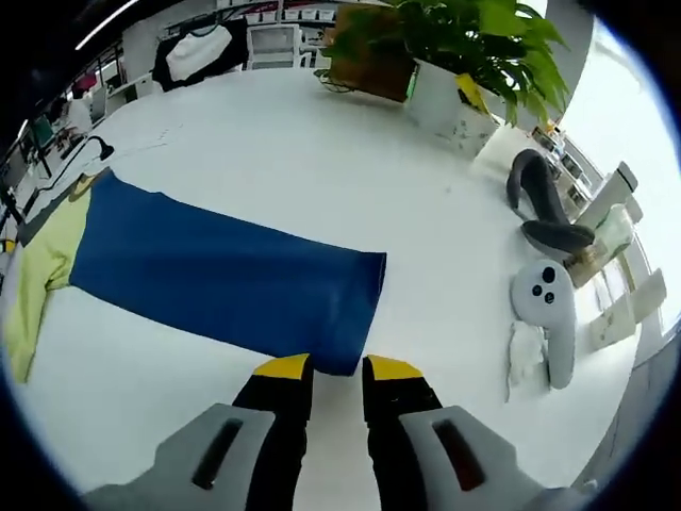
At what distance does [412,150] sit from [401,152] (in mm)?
25

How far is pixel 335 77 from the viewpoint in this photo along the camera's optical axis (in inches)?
17.36

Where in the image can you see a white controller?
[545,309]

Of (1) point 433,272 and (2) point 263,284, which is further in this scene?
(1) point 433,272

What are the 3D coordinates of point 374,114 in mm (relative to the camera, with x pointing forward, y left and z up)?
(347, -65, 255)

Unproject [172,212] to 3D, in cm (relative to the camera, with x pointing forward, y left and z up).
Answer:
(17.0, 15.8, 4.1)

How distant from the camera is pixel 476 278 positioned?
172 millimetres

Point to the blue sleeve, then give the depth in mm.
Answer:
[223, 277], 144 mm

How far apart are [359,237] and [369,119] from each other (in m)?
0.263

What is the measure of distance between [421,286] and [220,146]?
28.4 centimetres

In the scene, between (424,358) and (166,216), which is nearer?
(424,358)

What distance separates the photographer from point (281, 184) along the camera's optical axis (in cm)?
20.5

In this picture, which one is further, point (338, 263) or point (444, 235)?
point (444, 235)

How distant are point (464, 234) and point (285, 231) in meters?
0.171

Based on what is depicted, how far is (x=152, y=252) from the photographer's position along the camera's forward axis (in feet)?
0.470

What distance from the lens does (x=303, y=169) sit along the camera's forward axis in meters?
0.222

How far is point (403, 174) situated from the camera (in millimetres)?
242

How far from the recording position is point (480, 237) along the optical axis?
0.202 metres

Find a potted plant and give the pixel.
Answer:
(468, 53)

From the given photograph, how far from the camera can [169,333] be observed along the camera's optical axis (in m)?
0.115
